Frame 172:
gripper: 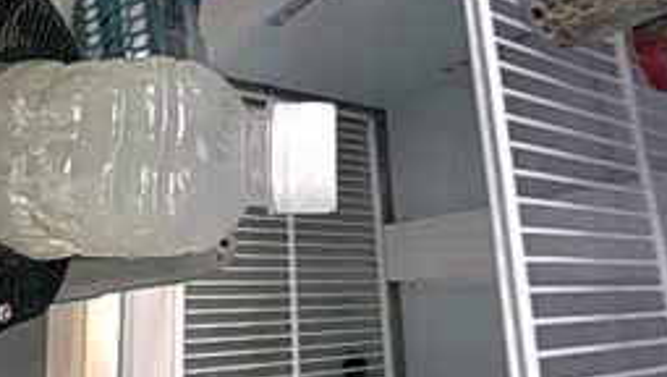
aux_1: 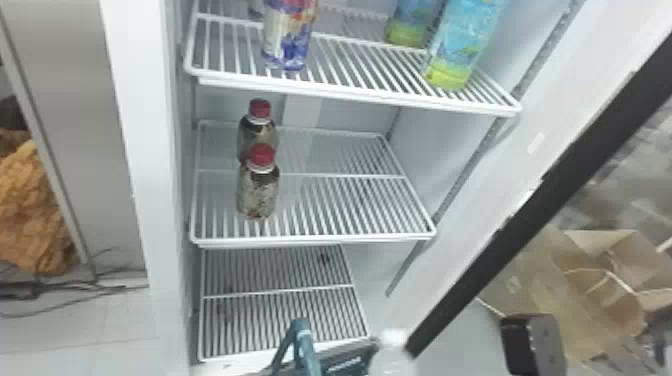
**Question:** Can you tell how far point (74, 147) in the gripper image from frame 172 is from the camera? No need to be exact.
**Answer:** ~135 mm

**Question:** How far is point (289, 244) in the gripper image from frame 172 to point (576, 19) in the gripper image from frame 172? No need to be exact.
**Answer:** ~523 mm

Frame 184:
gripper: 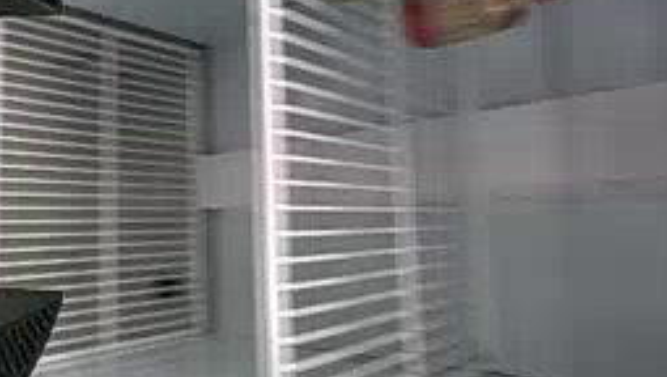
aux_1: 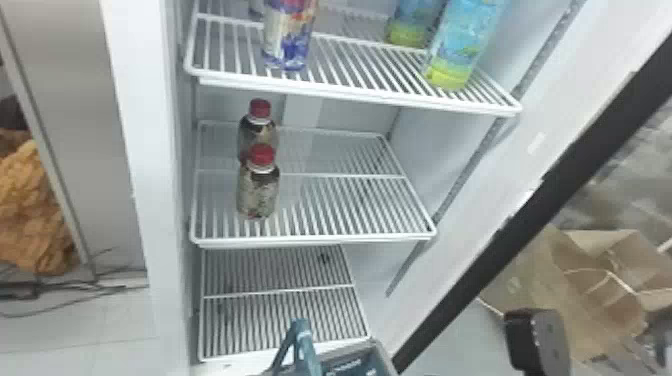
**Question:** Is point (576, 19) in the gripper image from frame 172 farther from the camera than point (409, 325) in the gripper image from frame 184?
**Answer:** no

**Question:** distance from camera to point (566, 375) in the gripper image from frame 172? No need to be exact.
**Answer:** ~677 mm

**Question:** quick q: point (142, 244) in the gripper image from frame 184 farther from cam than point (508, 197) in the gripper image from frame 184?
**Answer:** yes

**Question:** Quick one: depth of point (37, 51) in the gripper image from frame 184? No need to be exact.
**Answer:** ~707 mm

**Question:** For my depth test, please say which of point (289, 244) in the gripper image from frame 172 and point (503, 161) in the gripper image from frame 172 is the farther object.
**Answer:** point (289, 244) in the gripper image from frame 172

